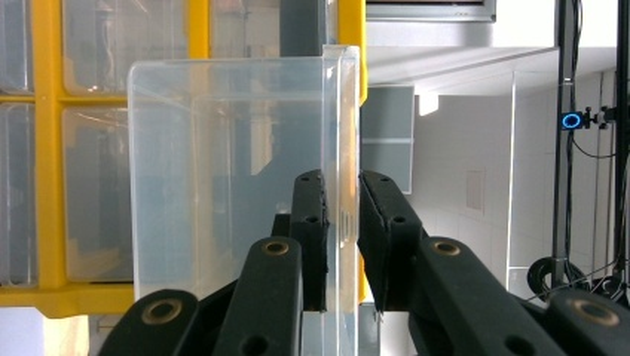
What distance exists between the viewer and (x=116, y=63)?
0.679 ft

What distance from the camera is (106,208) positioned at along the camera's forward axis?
0.680ft

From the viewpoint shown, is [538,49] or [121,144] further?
[538,49]

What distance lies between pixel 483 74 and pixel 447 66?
276 millimetres

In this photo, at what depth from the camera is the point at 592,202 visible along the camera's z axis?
179.1 cm

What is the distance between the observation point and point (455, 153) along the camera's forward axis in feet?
8.338

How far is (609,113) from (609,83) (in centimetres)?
80.3

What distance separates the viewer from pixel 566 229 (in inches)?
54.20

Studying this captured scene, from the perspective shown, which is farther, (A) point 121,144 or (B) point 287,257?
(A) point 121,144

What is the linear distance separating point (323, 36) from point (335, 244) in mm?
148

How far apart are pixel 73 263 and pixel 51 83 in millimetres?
113

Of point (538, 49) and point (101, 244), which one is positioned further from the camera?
point (538, 49)

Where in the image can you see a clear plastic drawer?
(231, 178)

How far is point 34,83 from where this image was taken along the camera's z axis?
19.7cm

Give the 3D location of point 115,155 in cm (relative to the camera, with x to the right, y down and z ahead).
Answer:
(-12.9, -1.5, 20.8)

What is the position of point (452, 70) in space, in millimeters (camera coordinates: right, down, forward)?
(744, -579, 1732)

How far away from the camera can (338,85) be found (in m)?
0.087

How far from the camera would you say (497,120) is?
85.38 inches
